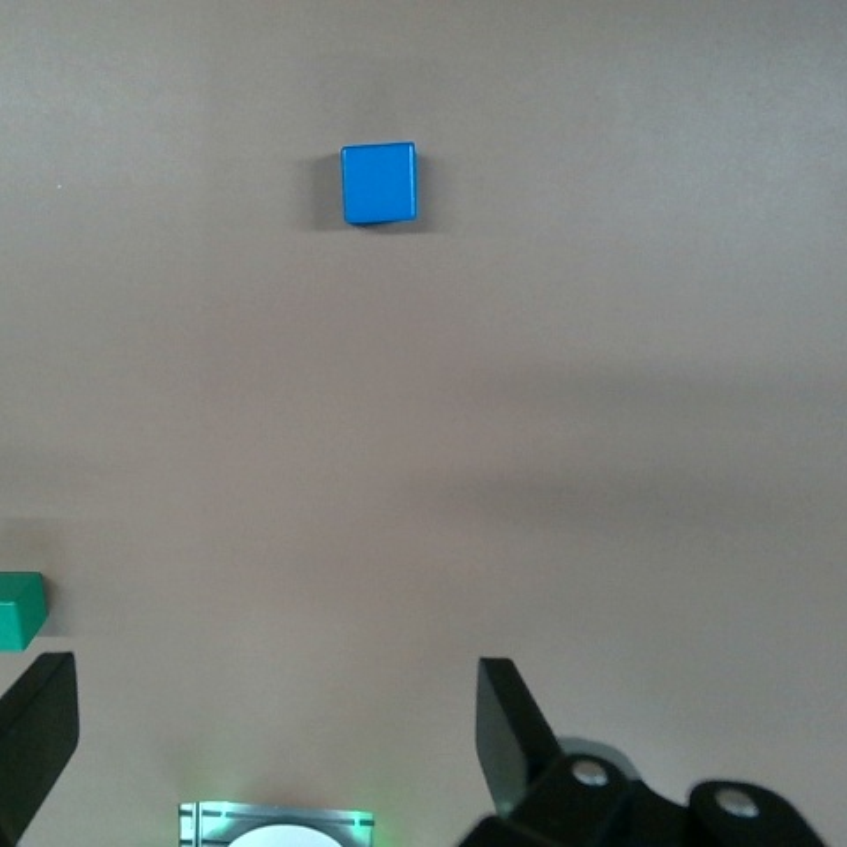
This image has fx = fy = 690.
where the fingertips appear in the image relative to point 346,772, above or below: above
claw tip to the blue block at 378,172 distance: 374 millimeters
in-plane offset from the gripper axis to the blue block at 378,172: right 47 millimeters, then up 194 millimeters
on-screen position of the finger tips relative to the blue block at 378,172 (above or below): below
